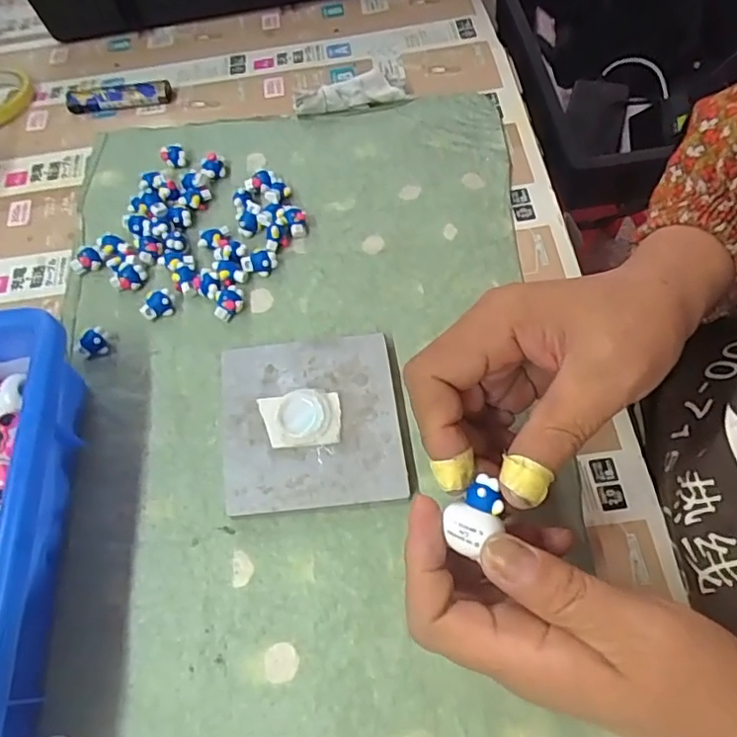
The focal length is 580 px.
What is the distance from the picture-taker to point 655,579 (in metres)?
0.281

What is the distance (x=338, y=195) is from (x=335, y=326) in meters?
0.104

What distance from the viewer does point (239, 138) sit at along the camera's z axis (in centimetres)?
43.0

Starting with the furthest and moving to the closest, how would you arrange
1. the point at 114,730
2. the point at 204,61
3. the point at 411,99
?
the point at 204,61 > the point at 411,99 > the point at 114,730

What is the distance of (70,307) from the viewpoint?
0.373 meters

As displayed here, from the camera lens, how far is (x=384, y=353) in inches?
13.20

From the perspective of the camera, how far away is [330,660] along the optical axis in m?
0.276

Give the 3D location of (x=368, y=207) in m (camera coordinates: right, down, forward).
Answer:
(0.000, -0.109, 0.394)

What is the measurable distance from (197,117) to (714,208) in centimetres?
36.1

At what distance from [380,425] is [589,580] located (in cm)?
13.6

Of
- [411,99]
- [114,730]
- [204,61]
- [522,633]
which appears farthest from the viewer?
[204,61]

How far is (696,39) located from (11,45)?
0.847 meters

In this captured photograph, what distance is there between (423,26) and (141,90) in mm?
233

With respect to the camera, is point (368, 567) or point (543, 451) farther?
point (368, 567)

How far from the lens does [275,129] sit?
43.4 centimetres

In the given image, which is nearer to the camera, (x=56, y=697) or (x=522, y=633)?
(x=522, y=633)

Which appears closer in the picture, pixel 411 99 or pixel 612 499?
pixel 612 499

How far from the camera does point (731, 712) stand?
196 mm

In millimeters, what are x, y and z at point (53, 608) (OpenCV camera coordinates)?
(-160, 122, 295)

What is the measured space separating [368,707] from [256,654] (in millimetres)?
58

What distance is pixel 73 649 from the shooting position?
0.929 ft

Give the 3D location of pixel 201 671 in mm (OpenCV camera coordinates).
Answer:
(-80, 145, 276)

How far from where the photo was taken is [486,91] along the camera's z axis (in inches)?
17.16
